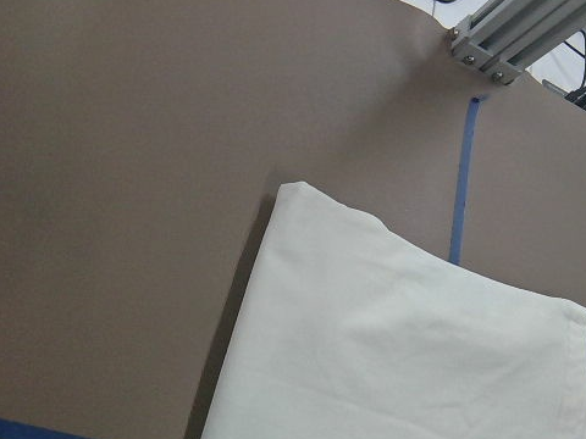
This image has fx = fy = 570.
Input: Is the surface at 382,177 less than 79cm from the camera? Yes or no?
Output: Yes.
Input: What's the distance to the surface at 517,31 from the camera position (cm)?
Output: 46cm.
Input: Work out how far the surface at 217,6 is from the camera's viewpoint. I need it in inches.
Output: 17in.
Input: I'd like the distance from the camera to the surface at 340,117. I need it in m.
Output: 0.43m.
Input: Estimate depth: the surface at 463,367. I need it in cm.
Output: 41cm.
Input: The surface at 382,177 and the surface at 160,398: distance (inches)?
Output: 9in.
